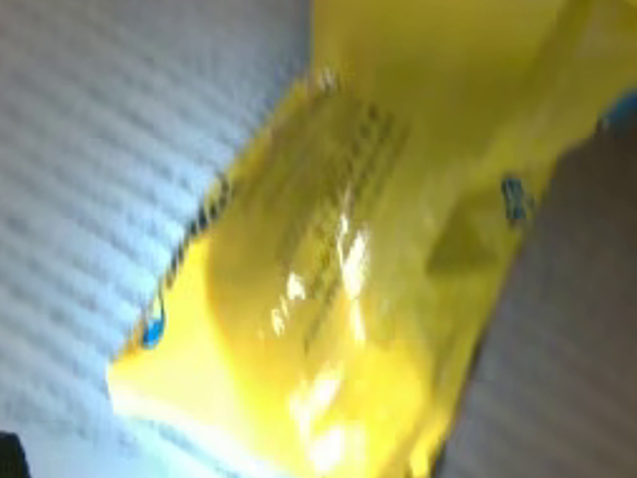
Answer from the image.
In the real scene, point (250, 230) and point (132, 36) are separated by 4.6 centimeters, point to point.
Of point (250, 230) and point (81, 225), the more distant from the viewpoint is point (81, 225).
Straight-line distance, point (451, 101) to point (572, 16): 2.0 centimeters.
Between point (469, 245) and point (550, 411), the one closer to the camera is point (469, 245).
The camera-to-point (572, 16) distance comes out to 10.8 centimeters.
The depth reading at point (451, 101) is 11.3 centimeters.
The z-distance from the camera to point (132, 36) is 14.9 centimeters.
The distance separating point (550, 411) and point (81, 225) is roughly 9.6 centimeters.
